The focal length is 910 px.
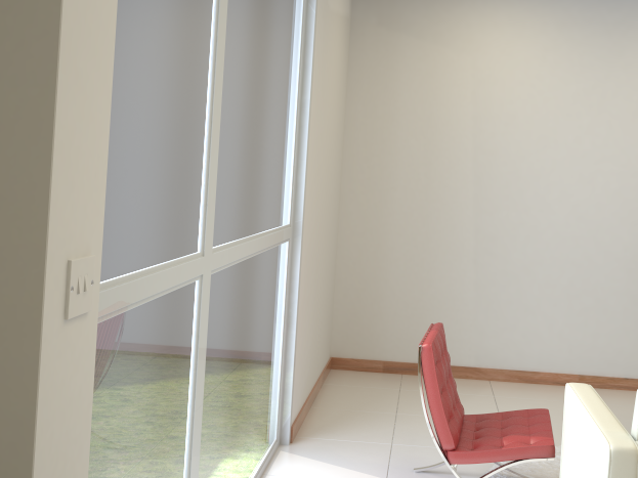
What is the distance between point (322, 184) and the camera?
6044mm

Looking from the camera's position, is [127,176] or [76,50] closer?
[76,50]

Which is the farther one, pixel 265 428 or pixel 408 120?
pixel 408 120

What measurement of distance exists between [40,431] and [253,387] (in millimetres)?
2877

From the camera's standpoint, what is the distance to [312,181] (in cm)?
556

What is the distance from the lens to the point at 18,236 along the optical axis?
61.0 inches

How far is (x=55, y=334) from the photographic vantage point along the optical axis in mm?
1614

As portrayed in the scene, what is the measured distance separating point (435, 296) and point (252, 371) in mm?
3170

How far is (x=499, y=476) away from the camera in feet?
16.1

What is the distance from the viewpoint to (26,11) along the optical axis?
5.00 feet

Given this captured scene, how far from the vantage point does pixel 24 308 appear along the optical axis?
1.56m

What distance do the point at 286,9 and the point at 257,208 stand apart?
109 cm

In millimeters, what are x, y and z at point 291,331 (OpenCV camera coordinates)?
(-155, 526, 5292)

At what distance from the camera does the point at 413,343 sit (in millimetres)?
7331

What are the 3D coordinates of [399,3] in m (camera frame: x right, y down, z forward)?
(0.65, -1.90, 7.17)

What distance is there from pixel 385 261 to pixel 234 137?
387cm

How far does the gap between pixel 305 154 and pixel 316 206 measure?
27.5 inches

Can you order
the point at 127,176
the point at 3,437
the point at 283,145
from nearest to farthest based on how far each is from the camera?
the point at 3,437, the point at 127,176, the point at 283,145

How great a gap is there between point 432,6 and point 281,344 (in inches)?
131

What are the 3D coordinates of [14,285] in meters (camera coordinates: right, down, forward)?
(-0.50, 0.07, 1.56)

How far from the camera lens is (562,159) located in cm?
709

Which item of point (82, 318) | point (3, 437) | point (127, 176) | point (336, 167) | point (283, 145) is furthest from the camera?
point (336, 167)

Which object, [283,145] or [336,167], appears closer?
[283,145]
